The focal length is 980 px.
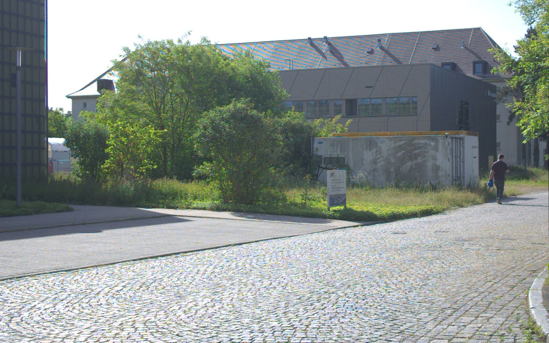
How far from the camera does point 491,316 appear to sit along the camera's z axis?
31.1ft

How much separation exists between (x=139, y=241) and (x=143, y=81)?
86.2 feet

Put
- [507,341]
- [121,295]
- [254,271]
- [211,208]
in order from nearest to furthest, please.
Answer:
1. [507,341]
2. [121,295]
3. [254,271]
4. [211,208]

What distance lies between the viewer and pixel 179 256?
51.5 ft

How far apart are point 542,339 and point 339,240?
34.6ft

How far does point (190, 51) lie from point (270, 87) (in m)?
4.45

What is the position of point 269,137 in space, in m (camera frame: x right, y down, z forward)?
(-0.09, -0.87, 27.64)

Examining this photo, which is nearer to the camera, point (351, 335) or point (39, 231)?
point (351, 335)

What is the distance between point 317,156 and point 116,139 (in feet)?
42.3

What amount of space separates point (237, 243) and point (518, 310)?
8.62 meters

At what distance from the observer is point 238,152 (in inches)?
1089

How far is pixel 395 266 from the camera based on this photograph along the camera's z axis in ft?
46.1

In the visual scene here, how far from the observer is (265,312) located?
9517 mm

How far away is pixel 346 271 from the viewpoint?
13194 millimetres

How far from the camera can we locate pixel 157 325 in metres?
8.71

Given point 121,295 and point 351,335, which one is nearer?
point 351,335

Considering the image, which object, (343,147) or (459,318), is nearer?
(459,318)

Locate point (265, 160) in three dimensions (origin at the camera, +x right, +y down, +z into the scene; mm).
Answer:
(-214, -215, 27875)

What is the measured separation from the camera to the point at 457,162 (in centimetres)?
3941

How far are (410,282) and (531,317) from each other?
2.75 metres

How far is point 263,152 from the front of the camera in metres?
28.4

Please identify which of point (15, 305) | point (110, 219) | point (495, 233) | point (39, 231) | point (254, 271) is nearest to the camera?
point (15, 305)

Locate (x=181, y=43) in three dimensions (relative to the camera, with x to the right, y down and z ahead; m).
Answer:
(-4.03, -5.45, 43.28)
